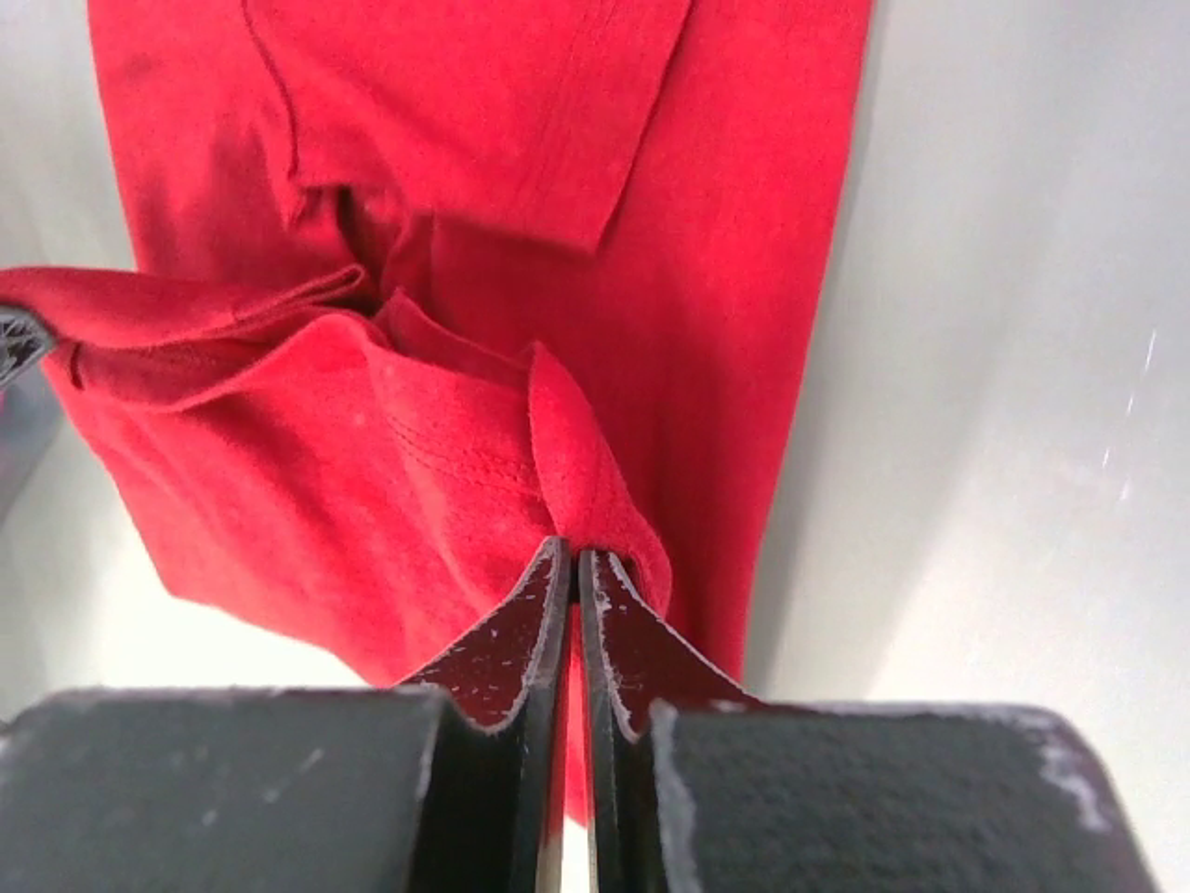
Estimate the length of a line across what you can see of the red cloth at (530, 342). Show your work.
Real span ≈ 21.2 cm
Opposite edges: (62, 342), (806, 342)
Span in the image = 806 - 62 = 744 px
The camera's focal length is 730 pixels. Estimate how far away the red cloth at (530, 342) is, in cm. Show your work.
Depth = focal length · real span / span in the image = 730 · 21.2 / 744 = 20.8 cm
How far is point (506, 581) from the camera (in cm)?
17.7
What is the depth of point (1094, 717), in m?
0.20
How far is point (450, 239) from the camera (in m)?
0.21
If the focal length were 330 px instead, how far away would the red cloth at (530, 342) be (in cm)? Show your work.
Depth = focal length · real span / span in the image = 330 · 21.2 / 744 = 9.4 cm
